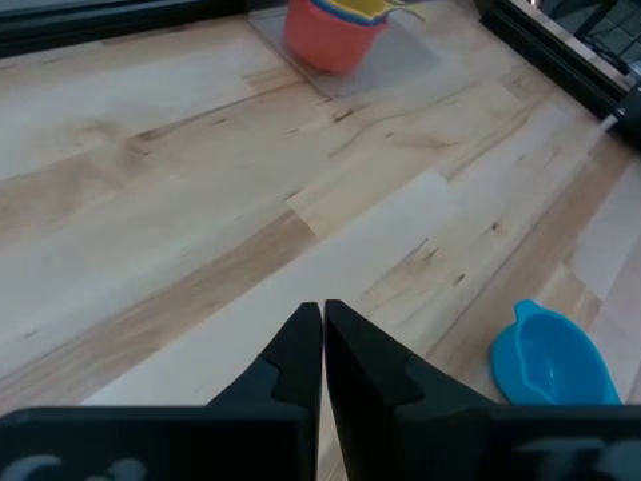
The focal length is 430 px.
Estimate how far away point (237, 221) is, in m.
0.278
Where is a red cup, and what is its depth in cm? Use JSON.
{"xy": [327, 40], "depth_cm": 36.2}
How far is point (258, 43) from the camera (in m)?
0.389
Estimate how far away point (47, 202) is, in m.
0.243
